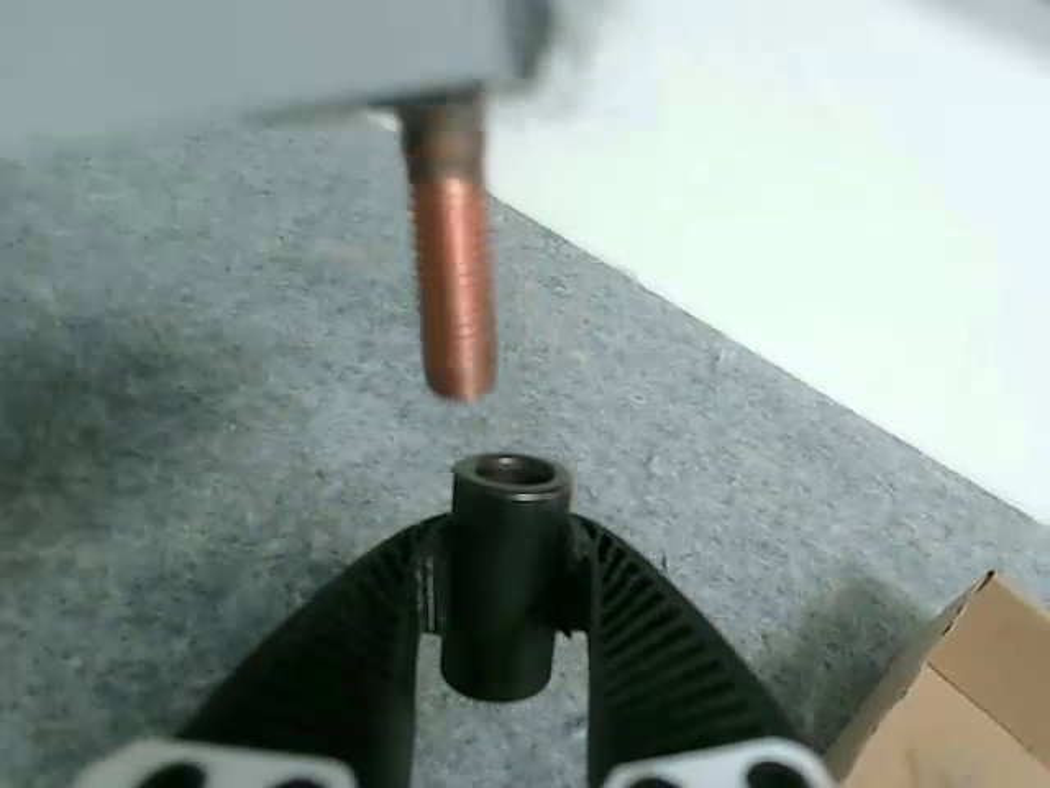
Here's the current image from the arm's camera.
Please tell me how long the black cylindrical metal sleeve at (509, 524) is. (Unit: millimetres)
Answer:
My estimate is 39 millimetres.
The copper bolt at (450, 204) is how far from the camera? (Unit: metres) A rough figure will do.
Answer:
Depth: 0.08 metres.
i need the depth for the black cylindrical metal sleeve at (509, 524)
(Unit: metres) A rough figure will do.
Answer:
The camera is 0.11 metres from the black cylindrical metal sleeve at (509, 524).
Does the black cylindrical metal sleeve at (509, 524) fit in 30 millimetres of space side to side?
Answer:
Yes.
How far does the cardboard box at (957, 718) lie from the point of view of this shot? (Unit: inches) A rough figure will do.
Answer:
I'd estimate 11 inches.
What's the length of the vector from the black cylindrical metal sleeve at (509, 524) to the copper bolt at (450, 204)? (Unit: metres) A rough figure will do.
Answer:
roughly 0.05 metres
